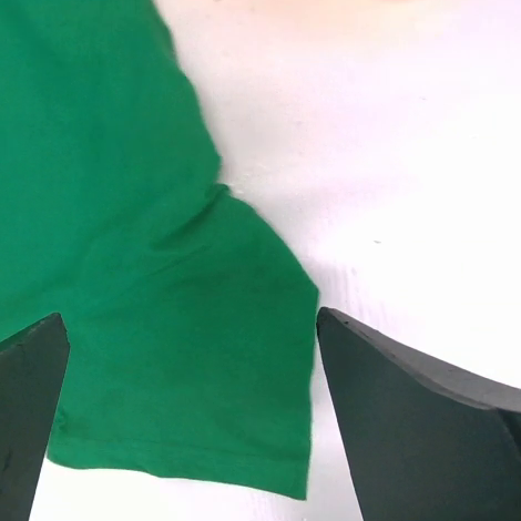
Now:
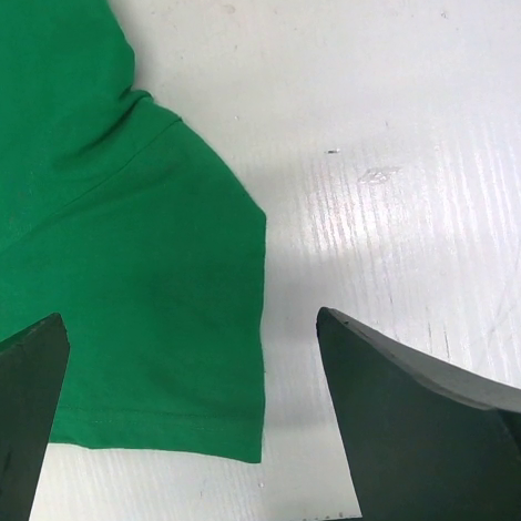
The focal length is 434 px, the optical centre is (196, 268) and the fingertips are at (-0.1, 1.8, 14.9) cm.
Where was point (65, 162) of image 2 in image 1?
[157, 239]
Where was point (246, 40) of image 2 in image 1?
[310, 148]
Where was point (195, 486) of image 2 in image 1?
[247, 516]
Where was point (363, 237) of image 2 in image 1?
[401, 311]
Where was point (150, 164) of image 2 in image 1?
[226, 244]
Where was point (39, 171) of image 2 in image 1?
[133, 244]
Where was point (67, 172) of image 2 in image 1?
[157, 247]
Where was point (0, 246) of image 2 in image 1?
[96, 302]
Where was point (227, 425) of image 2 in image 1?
[278, 465]
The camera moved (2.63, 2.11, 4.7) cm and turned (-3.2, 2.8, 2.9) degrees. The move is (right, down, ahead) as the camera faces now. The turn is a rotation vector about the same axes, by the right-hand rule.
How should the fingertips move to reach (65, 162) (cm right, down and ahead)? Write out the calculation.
Match in image 1: (157, 239)
Lens distortion: small
Without the rotation = (157, 239) rotated by (3.2, -2.8, -2.9) degrees = (133, 217)
Parallax in x = 133 − 65 = 68 px
Pixels from centre = 133 − 196 = -63 px
Depth = (focal length × move right − pixels from centre × move ahead) / parallax = (434 × 2.63 − (-63) × 4.7) / 68 = (1141.42 − (-296.1)) / 68 = 1437.52 / 68 = 21.1 cm
Right of the camera = (x − centre x) × depth / focal length = (65 − 196) × 21.1 / 434 = -6.4 cm
Down from the camera = (y − centre y) × depth / focal length = (162 − 268) × 21.1 / 434 = -5.2 cm
Offset = (right, down, depth) − fingertips = (-6.4, -5.2, 21.1) − (-0.1, 1.8, 14.9) = (-6.3, -7.0, 6.2) cm
Between the fingers? no
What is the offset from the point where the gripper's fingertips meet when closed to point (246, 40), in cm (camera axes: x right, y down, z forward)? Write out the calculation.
Match in image 1: (310, 148)
Lens distortion: small
Without the rotation = (310, 148) rotated by (3.2, -2.8, -2.9) degrees = (283, 118)
Parallax in y = 118 − 40 = 78 px
Pixels from centre = 118 − 268 = -150 px
Depth = (focal length × move down − pixels from centre × move ahead) / parallax = (434 × 2.11 − (-150) × 4.7) / 78 = (915.74 − (-705)) / 78 = 1620.74 / 78 = 20.8 cm
Right of the camera = (x − centre x) × depth / focal length = (246 − 196) × 20.8 / 434 = 2.4 cm
Down from the camera = (y − centre y) × depth / focal length = (40 − 268) × 20.8 / 434 = -10.9 cm
Offset = (right, down, depth) − fingertips = (2.4, -10.9, 20.8) − (-0.1, 1.8, 14.9) = (2.5, -12.7, 5.9) cm
Between the fingers? no
